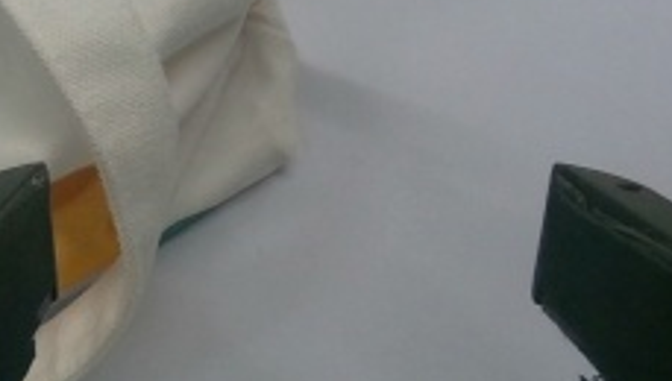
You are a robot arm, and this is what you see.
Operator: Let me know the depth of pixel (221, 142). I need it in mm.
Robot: The camera is 190 millimetres from pixel (221, 142).
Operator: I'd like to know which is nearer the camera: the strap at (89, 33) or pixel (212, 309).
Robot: That's the strap at (89, 33).
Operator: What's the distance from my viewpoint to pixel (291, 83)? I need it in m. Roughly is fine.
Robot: 0.21 metres or so.
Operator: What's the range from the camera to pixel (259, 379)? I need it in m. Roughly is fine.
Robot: Roughly 0.17 metres.
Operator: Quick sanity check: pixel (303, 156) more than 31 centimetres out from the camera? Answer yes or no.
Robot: No
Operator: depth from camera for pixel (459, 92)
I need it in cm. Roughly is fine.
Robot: Pixel (459, 92) sits about 23 centimetres away.
